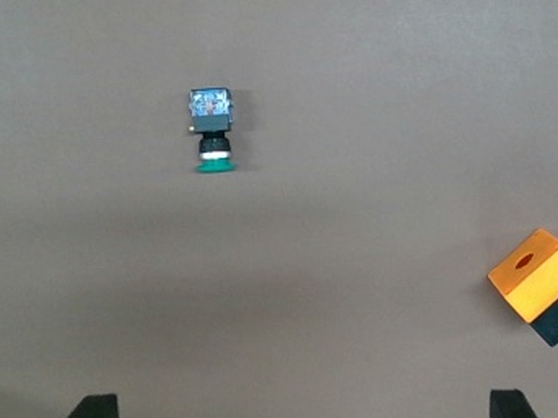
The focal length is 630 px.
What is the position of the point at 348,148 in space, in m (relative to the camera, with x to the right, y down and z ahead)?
(0.069, -0.059, 0.609)

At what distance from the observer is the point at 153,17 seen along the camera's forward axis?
0.607 metres

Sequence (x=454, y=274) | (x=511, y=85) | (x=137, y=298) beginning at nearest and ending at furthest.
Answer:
1. (x=511, y=85)
2. (x=454, y=274)
3. (x=137, y=298)

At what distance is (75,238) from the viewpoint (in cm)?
65.7

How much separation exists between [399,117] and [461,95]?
0.208 ft

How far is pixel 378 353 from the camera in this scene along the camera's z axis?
25.40 inches

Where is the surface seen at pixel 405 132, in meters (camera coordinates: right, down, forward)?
(0.123, -0.074, 0.600)

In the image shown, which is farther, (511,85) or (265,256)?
(265,256)

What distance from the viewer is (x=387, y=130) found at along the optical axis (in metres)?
0.601

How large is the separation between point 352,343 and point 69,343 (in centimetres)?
29.1

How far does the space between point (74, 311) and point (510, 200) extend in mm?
453

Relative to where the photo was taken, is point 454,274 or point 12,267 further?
point 12,267

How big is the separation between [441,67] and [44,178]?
0.404 m

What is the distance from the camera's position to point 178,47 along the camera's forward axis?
0.610m

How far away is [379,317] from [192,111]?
0.275 metres

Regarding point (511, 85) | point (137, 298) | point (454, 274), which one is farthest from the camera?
point (137, 298)

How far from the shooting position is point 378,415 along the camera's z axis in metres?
0.658

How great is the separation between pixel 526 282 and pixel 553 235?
9.0 cm

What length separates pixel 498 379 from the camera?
0.636 meters

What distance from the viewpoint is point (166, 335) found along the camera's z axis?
2.186 feet

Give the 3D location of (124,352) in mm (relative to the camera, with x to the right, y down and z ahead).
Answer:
(-156, 146, 674)

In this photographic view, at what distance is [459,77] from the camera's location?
1.915ft

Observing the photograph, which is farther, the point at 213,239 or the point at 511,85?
the point at 213,239
